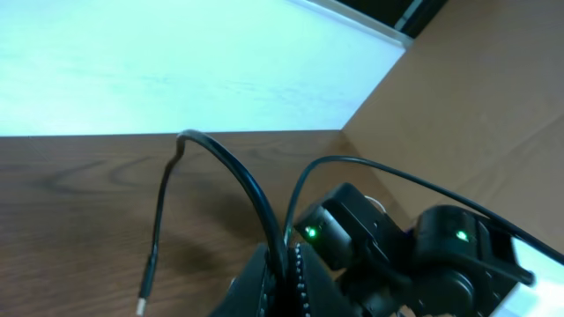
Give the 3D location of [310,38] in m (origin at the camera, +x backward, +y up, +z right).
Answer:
(-0.648, 0.275, 0.060)

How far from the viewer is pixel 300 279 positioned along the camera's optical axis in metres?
0.072

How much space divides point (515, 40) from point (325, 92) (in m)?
0.480

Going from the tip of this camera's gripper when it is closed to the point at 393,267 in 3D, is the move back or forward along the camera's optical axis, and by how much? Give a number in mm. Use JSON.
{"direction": "forward", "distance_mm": 141}

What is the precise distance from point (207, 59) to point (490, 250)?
526 mm

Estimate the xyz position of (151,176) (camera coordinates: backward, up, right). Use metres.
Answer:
(-0.554, -0.034, -0.259)

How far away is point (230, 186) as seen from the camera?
0.642 metres

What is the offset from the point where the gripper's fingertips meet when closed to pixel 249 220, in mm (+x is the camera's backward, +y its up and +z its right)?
(-510, -96, -72)

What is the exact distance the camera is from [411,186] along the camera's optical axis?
3.010ft

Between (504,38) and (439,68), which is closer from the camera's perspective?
(504,38)

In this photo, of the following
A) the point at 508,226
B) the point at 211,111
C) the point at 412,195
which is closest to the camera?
the point at 508,226

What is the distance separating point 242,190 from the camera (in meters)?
0.652

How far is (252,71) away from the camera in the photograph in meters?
0.637

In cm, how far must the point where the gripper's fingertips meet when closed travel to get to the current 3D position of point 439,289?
16.9

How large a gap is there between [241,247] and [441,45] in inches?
30.61

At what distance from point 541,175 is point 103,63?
3.116 feet

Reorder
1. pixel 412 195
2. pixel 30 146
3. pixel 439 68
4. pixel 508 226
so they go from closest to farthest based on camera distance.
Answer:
pixel 508 226
pixel 30 146
pixel 439 68
pixel 412 195

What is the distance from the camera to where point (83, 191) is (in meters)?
0.469

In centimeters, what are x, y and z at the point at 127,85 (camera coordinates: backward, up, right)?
(-50.8, 13.1, -28.1)

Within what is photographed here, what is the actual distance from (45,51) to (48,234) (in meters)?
0.262

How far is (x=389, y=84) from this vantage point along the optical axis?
0.942 meters

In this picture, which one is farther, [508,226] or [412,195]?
[412,195]

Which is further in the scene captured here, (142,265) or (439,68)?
(439,68)

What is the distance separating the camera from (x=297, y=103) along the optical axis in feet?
2.696

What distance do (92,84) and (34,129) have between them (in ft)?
0.427

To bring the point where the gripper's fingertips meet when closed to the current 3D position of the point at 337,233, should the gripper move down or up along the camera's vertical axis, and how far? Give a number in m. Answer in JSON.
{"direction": "down", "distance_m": 0.034}

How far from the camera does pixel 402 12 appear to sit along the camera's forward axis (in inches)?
33.00
